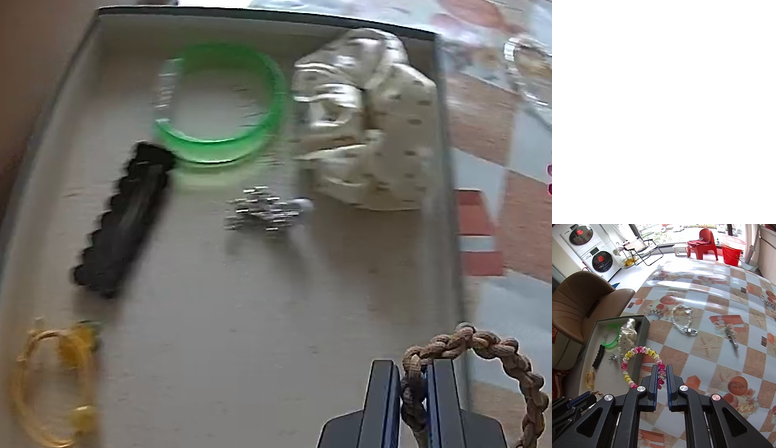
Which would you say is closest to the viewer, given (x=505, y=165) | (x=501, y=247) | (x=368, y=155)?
(x=368, y=155)

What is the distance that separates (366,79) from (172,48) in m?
0.125

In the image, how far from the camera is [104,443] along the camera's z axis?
20.6 centimetres

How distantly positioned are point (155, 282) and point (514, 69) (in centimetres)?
26.7

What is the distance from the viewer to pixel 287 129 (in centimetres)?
27.6

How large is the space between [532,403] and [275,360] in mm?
126

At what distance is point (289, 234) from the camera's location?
249mm

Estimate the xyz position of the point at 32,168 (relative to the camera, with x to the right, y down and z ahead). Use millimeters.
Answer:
(-126, -28, 234)

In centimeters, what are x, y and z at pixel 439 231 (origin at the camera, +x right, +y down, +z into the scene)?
(8.4, 0.4, 25.1)

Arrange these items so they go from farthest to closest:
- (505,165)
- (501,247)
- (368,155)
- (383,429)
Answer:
(505,165), (501,247), (368,155), (383,429)

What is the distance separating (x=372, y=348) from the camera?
22.5cm

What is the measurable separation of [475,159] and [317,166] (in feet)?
0.336

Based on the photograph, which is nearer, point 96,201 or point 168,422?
point 168,422

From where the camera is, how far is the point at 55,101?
252 mm

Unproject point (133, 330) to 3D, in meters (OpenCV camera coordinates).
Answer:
(-0.069, 0.048, 0.228)

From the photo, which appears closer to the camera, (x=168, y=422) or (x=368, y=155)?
(x=168, y=422)

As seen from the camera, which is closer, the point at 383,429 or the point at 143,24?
the point at 383,429

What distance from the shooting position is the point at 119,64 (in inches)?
11.73

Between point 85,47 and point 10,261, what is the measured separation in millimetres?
130

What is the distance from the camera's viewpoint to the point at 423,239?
0.250 m

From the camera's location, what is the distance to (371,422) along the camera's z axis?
0.089 meters

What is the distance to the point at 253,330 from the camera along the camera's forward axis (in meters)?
0.229

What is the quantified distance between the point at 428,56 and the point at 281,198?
0.401 ft
